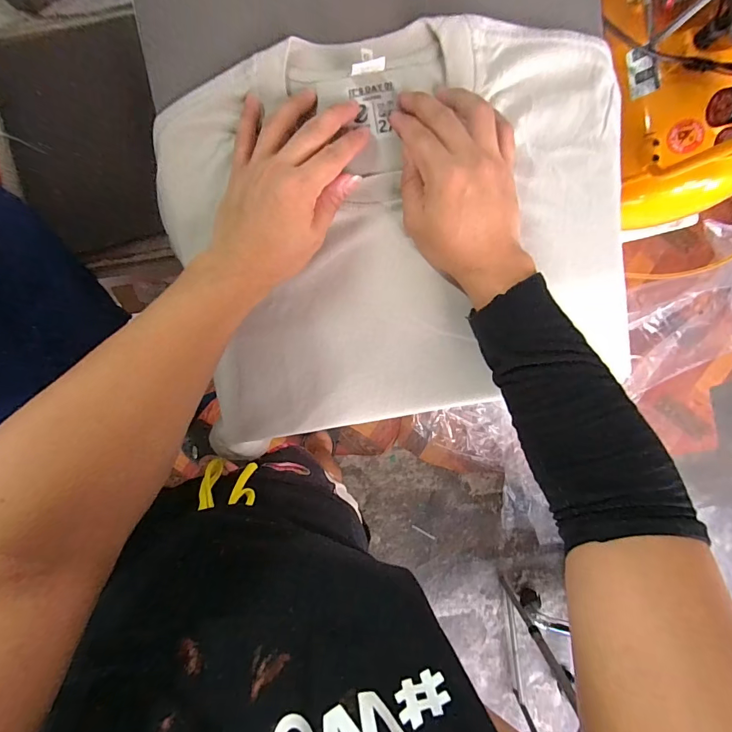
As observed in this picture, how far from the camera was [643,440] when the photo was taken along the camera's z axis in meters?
0.275

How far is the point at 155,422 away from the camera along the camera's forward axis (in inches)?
9.10

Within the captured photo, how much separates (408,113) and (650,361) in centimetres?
137.4

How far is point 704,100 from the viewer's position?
2.172ft

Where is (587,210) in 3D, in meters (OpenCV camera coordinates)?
(0.192, -0.135, 0.346)

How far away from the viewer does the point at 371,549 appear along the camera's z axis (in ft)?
4.515

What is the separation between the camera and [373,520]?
1357mm

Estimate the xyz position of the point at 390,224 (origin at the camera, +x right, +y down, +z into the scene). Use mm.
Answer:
(22, -123, 346)

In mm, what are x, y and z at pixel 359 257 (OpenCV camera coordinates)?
(-6, -96, 351)

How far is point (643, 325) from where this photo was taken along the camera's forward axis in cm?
129.6

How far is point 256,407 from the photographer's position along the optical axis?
0.376m

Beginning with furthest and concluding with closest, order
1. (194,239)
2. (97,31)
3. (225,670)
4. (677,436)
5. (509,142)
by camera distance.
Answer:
1. (677,436)
2. (97,31)
3. (194,239)
4. (509,142)
5. (225,670)

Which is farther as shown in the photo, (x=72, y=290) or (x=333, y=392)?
(x=72, y=290)

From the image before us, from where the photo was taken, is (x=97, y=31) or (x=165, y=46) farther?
(x=97, y=31)

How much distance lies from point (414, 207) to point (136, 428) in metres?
0.253

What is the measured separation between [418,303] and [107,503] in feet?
0.897

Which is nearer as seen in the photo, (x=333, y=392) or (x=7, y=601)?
(x=7, y=601)

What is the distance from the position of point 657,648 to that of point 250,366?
33.8 centimetres

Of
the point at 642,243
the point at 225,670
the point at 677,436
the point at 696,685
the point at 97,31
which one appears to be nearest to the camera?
the point at 696,685

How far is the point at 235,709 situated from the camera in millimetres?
196

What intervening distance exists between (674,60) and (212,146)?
0.800 metres

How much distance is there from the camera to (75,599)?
7.39 inches

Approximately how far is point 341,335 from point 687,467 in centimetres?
167.2
